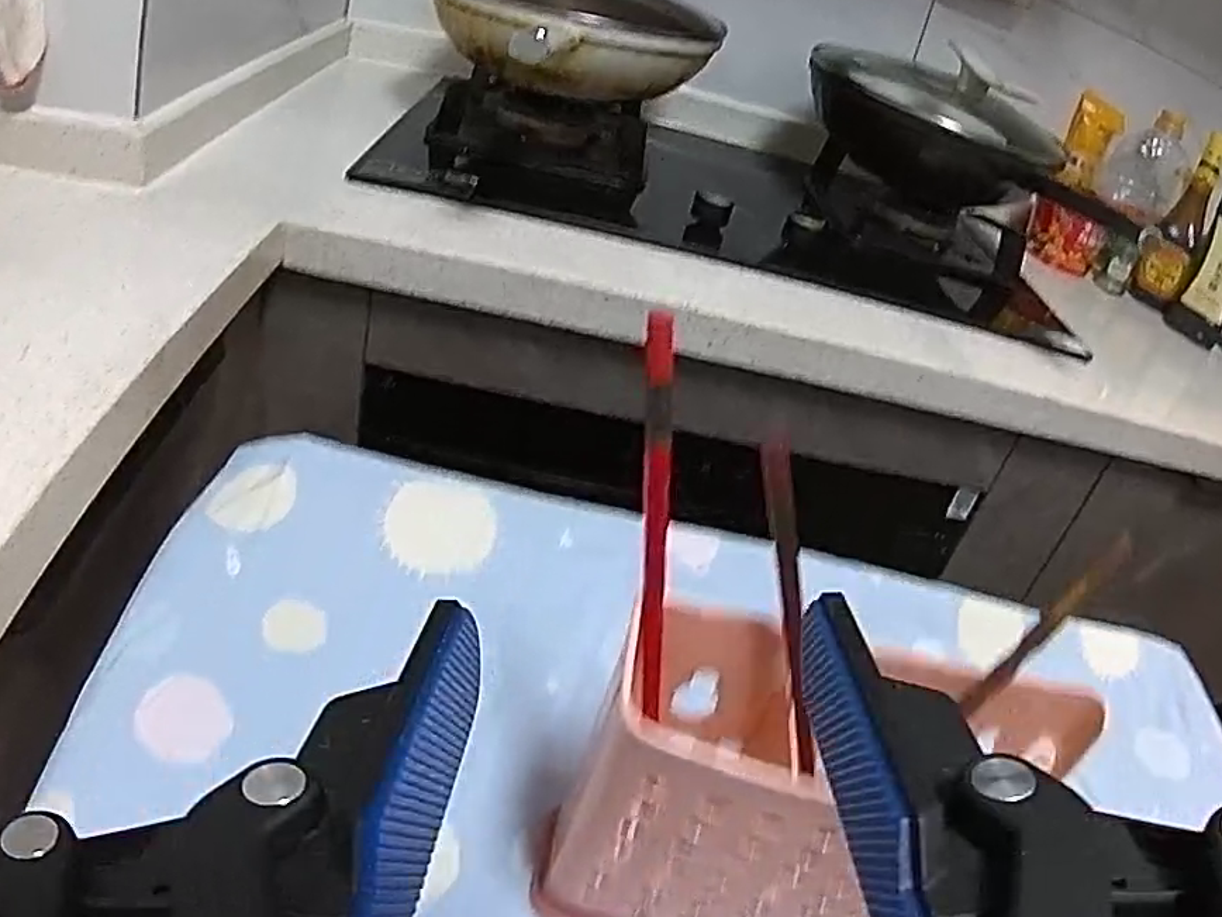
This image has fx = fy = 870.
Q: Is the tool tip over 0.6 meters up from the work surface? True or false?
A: False
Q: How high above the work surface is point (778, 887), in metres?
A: 0.075 meters
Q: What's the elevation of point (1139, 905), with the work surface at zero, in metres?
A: 0.277 meters
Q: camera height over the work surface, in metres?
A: 0.337 meters
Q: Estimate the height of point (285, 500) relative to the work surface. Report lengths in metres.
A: 0.000 meters
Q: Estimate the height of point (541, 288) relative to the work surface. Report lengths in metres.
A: 0.038 meters
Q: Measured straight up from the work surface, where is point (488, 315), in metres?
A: 0.000 meters
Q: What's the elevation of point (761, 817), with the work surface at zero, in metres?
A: 0.118 meters
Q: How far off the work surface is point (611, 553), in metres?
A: 0.017 meters
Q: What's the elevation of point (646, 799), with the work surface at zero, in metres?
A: 0.110 meters
